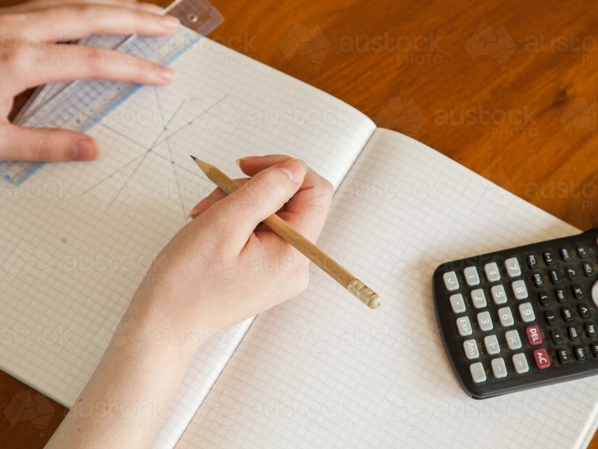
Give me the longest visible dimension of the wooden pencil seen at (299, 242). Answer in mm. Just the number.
135
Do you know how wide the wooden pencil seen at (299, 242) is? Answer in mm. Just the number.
8
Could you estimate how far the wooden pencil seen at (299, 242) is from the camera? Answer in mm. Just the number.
410
